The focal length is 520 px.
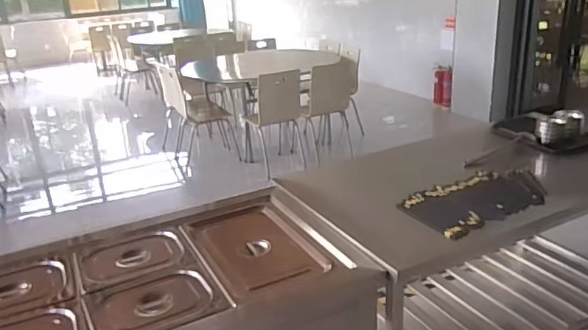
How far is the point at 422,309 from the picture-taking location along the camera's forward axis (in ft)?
7.21

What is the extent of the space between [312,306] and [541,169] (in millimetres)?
1201

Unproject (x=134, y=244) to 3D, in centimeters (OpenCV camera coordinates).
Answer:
(-49.1, 24.6, 160.3)

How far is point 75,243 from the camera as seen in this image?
1564 mm

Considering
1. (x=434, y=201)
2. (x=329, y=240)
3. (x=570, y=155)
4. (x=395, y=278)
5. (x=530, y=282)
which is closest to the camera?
(x=395, y=278)

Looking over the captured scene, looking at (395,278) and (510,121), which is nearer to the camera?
(395,278)

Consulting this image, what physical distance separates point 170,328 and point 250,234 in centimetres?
42.6

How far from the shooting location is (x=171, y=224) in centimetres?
175.2

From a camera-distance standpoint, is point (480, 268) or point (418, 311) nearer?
point (418, 311)

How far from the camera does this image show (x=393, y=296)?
4.770 feet

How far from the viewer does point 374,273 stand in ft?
4.68

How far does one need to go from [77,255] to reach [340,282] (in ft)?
2.59

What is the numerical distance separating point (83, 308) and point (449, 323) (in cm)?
142.6

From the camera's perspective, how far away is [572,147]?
2142 millimetres

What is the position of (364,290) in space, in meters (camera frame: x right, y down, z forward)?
(0.193, 0.345, 1.431)

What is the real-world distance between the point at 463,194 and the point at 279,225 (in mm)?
634

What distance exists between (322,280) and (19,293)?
84.3cm

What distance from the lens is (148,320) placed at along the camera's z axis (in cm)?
133.2

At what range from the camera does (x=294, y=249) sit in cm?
156.3

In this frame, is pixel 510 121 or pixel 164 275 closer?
pixel 164 275

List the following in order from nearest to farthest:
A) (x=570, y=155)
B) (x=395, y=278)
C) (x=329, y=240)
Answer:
(x=395, y=278) → (x=329, y=240) → (x=570, y=155)

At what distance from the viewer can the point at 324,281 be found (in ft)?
4.84

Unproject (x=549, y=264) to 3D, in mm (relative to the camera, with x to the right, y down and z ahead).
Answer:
(1212, 470, 2473)
